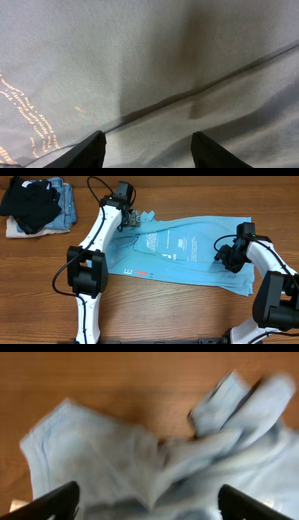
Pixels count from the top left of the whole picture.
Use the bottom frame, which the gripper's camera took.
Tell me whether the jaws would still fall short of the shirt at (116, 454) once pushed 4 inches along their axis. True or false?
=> false
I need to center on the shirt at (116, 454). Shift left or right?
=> Should be left.
